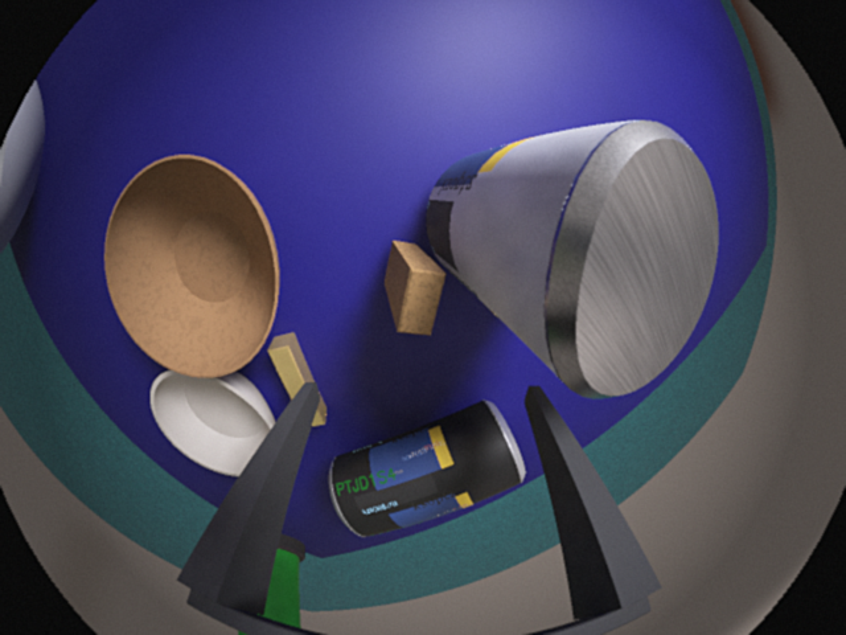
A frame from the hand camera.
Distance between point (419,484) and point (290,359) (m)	0.10
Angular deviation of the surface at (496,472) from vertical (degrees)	64
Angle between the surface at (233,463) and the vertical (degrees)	21
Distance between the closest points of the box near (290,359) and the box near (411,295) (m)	0.06
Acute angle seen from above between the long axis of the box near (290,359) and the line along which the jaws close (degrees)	80
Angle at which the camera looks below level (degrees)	63
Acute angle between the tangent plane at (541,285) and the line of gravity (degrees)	1
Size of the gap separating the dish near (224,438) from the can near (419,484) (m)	0.04
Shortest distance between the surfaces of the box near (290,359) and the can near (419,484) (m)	0.03
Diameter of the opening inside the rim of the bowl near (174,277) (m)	0.10
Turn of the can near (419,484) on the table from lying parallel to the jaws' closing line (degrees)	21
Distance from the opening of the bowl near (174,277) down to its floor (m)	0.03
